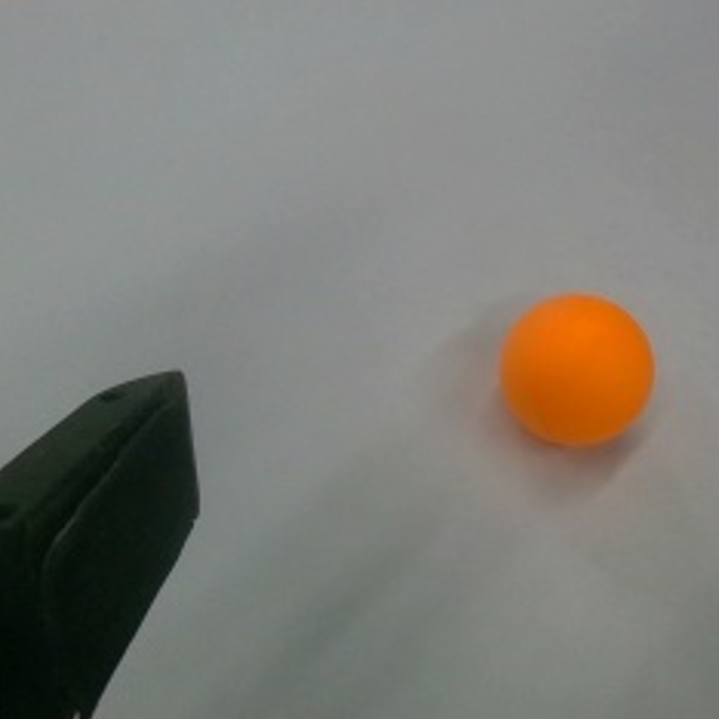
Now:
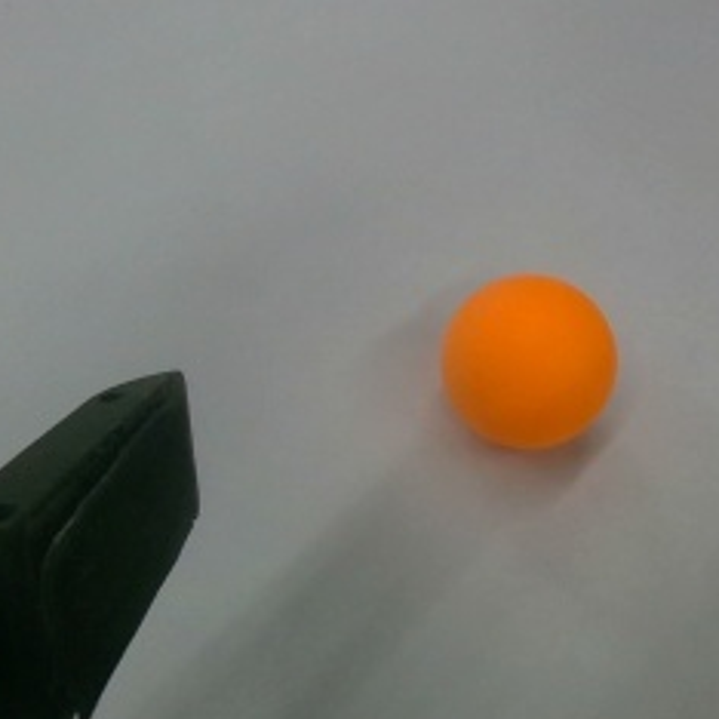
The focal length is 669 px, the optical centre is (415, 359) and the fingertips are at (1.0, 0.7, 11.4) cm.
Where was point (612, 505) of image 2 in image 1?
[647, 498]
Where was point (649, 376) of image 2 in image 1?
[681, 385]
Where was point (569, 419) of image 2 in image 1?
[611, 420]
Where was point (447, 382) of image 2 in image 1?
[504, 386]
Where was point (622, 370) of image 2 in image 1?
[658, 378]
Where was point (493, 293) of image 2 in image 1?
[547, 310]
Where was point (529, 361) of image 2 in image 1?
[580, 368]
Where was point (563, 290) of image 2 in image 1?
[608, 308]
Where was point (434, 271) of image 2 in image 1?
[485, 290]
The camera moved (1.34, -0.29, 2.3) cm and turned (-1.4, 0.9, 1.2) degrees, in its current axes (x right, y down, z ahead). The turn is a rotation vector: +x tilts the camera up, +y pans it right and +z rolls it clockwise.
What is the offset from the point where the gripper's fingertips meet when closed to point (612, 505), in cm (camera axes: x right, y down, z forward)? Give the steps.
Same point in image 1: (647, 498)
Lens distortion: small
With the camera's turn undone = (647, 498) rotated by (1.4, -0.9, -1.2) degrees = (637, 476)
Parallax in y = 476 − 505 = -29 px
Pixels from centre = 476 − 359 = 117 px
Depth = (focal length × move down − pixels from centre × move ahead) / parallax = (669 × (-0.29) − 117 × 2.3) / (-29) = (-194.01 − 269.1) / (-29) = -463.11 / (-29) = 16.0 cm
Right of the camera = (x − centre x) × depth / focal length = (612 − 415) × 16.0 / 669 = 4.7 cm
Down from the camera = (y − centre y) × depth / focal length = (505 − 359) × 16.0 / 669 = 3.5 cm
Offset = (right, down, depth) − fingertips = (4.7, 3.5, 16.0) − (1.0, 0.7, 11.4) = (3.7, 2.8, 4.6) cm
Between the fingers? no
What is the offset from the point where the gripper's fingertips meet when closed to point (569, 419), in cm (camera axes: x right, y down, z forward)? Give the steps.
Same point in image 1: (611, 420)
Lens distortion: small
With the camera's turn undone = (611, 420) rotated by (1.4, -0.9, -1.2) degrees = (600, 399)
Parallax in x = 600 − 569 = 31 px
Pixels from centre = 600 − 415 = 185 px
Depth = (focal length × move right − pixels from centre × move ahead) / parallax = (669 × 1.34 − 185 × 2.3) / 31 = (896.46 − 425.5) / 31 = 470.96 / 31 = 15.2 cm
Right of the camera = (x − centre x) × depth / focal length = (569 − 415) × 15.2 / 669 = 3.5 cm
Down from the camera = (y − centre y) × depth / focal length = (419 − 359) × 15.2 / 669 = 1.4 cm
Offset = (right, down, depth) − fingertips = (3.5, 1.4, 15.2) − (1.0, 0.7, 11.4) = (2.5, 0.7, 3.8) cm
Between the fingers? no
